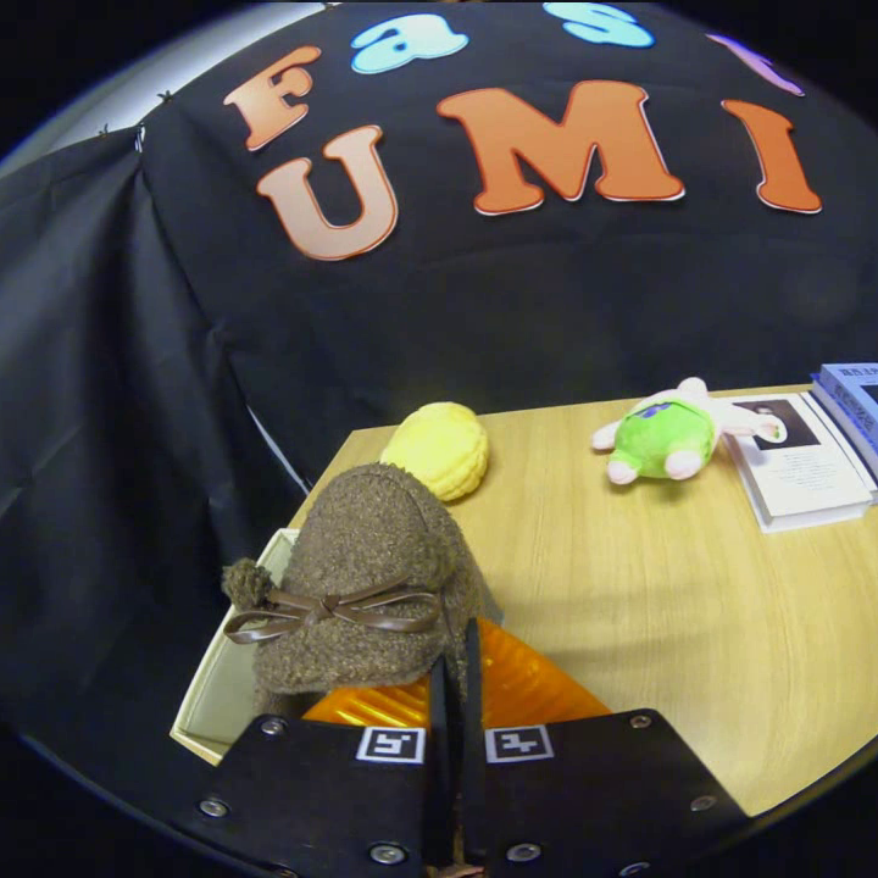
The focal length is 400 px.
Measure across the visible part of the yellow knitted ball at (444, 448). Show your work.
Real size ≈ 14.3 cm
Edges: (402, 421), (485, 474)
Size in pixels = √((485 - 402)² + (474 - 421)²) = 98 px
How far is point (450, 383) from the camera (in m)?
0.837
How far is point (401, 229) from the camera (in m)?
0.626
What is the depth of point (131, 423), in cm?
68.0
